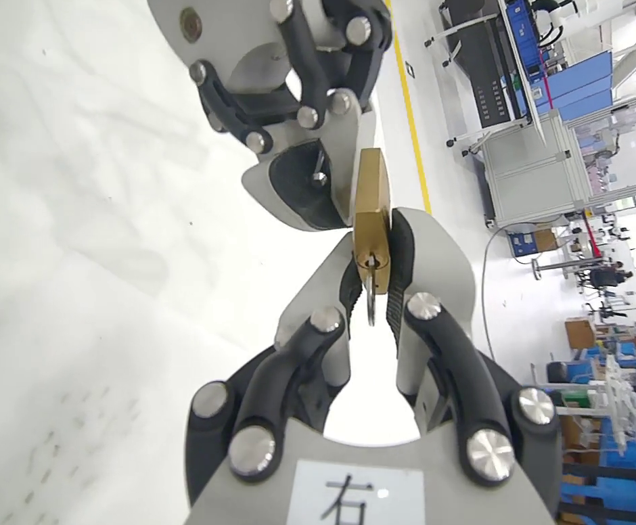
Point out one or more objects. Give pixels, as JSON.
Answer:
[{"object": "brass lock", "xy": [373, 201]}, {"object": "key", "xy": [370, 299]}]

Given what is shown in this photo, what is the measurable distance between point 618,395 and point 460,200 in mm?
1969

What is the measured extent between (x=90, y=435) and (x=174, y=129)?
10.22 inches

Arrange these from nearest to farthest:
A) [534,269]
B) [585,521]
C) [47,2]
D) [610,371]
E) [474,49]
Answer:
[47,2] → [585,521] → [610,371] → [474,49] → [534,269]

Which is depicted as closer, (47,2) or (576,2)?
(47,2)

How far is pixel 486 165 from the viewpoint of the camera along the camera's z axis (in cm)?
295.4

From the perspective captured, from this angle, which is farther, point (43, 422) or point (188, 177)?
point (188, 177)

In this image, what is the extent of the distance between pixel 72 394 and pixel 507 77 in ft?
10.959

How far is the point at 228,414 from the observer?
0.080 m

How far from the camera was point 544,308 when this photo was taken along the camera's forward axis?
395.1cm

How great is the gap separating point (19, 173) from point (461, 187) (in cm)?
296.9

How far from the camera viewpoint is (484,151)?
116.28 inches

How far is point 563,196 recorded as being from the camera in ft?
8.172

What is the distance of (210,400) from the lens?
8.3 cm

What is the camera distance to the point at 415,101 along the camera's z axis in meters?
2.369

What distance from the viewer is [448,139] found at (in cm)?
268.7

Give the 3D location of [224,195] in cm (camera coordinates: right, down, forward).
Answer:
(-9.3, -6.9, 34.0)

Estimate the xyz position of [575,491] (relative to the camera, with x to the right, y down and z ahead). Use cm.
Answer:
(181.1, 164.4, 205.9)
